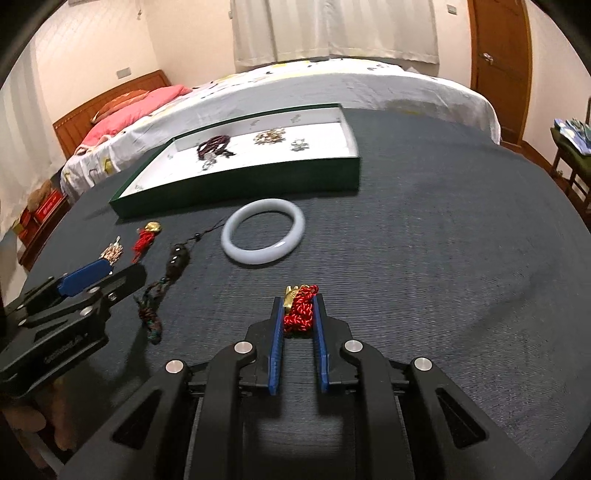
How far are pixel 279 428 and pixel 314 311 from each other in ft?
0.22

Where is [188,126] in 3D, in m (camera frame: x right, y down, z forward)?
(-0.326, -0.357, 0.543)

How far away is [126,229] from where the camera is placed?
23.1 centimetres

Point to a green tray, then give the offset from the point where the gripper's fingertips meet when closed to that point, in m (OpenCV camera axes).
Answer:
(236, 192), offset (-0.061, -0.090, 0.082)

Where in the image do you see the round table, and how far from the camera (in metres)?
(443, 240), 0.148 metres

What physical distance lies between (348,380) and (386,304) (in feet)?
0.24

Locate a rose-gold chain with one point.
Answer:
(113,253)

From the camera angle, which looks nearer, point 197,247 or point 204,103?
point 197,247

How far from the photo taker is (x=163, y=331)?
13.4 centimetres

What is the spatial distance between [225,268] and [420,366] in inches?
5.63

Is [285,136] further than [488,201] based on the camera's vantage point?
Yes

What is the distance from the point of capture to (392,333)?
0.11 metres

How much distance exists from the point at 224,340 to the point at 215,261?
0.07m

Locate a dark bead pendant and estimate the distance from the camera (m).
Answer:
(177, 259), 0.165 m

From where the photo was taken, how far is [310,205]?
0.646 ft

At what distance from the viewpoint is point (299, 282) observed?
0.15 m

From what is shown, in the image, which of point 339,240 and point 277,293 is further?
point 339,240

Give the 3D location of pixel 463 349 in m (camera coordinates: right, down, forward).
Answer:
(0.095, 0.059, 0.095)

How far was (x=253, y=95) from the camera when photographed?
18.62 inches

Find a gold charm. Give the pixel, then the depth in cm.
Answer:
(301, 308), 11.5 cm

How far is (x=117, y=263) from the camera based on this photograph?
192 millimetres

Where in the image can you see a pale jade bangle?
[264,231]

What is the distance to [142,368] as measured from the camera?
11.5 centimetres
